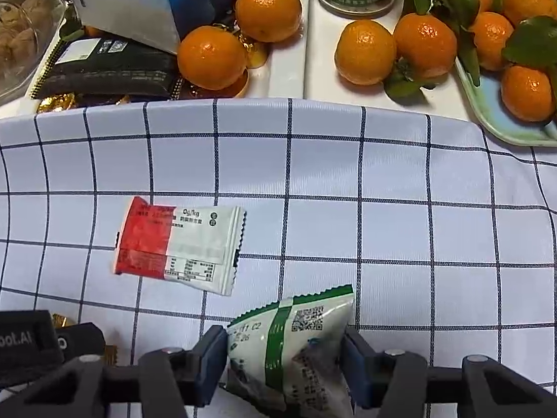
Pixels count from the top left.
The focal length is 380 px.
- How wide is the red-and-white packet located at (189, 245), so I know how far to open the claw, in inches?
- 1.6 in
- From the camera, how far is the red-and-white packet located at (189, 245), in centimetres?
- 20.2 cm
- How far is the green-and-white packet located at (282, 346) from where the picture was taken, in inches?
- 5.0 in
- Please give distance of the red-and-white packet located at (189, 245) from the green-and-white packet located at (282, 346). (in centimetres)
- 9.6 cm
